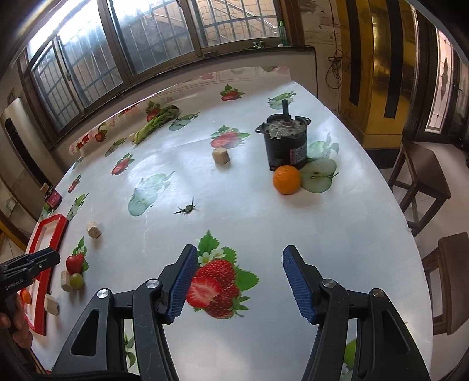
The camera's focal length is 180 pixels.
Prompt: In top-left-origin pixel coordinates, is the y of the printed strawberry at (215,289) minus the y of the black motor positive or negative?
Response: positive

Prompt: From the camera's view, does putting your hand on the left side of the black motor and pushing move the black motor toward the printed strawberry at (215,289)?
Response: no

Prompt: If you packed items into a bag while scanning the picture left to right, would the orange at (286,179) go in after the printed strawberry at (215,289)?
Response: yes

